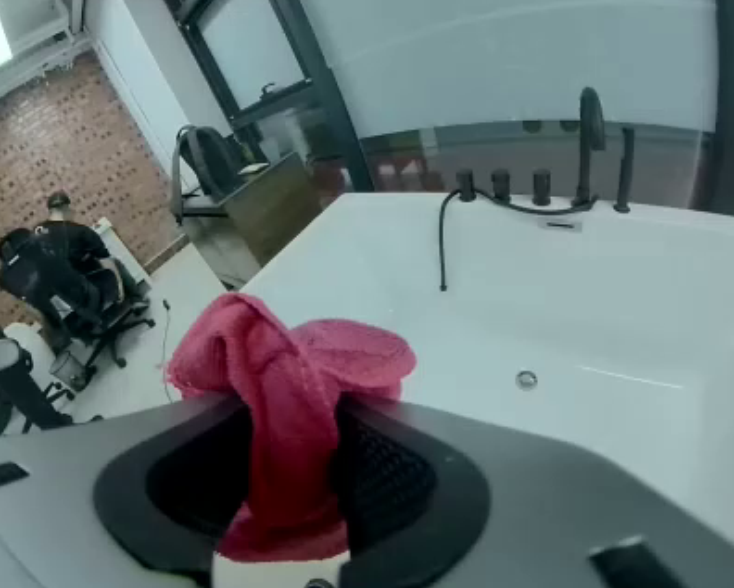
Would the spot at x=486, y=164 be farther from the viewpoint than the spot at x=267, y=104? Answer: No.
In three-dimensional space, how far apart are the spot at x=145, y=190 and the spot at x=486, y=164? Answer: About 2.753 meters.
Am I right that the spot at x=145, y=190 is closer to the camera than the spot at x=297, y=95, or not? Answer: No.
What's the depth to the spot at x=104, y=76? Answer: About 1.318 meters.
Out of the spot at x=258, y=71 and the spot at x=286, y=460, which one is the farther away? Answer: The spot at x=258, y=71.
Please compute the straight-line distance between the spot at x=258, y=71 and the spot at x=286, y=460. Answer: About 1.730 meters.
